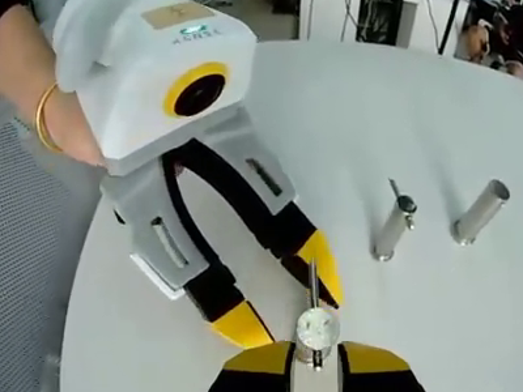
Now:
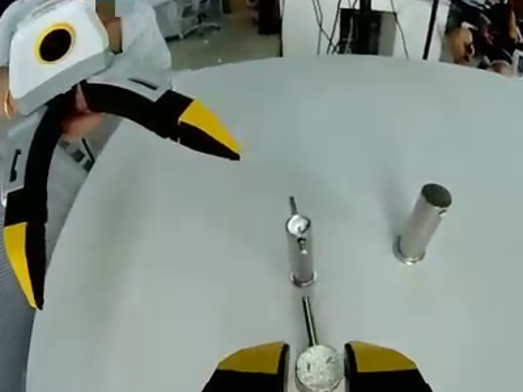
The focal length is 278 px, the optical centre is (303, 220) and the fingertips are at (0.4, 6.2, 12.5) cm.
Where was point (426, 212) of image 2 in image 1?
[489, 202]
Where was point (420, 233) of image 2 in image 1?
[481, 219]
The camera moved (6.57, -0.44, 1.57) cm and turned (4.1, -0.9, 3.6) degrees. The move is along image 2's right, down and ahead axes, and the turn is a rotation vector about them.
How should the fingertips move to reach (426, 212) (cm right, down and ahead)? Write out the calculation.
Match in image 1: (489, 202)
Lens distortion: too large to triangulate
Depth by eye: about 15.3 cm
Right of the camera: about 7.2 cm
Down from the camera: about -0.5 cm
From the fingertips = (right, down, depth) - fingertips = (7.2, -0.5, 15.3) - (0.4, 6.2, 12.5) = (6.8, -6.7, 2.8) cm
Between the fingers? no
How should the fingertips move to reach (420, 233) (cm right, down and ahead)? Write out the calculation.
Match in image 1: (481, 219)
Lens distortion: too large to triangulate
Depth by eye: about 16.7 cm
Right of the camera: about 7.5 cm
Down from the camera: about 0.8 cm
From the fingertips = (right, down, depth) - fingertips = (7.5, 0.8, 16.7) - (0.4, 6.2, 12.5) = (7.1, -5.4, 4.2) cm
Between the fingers? no
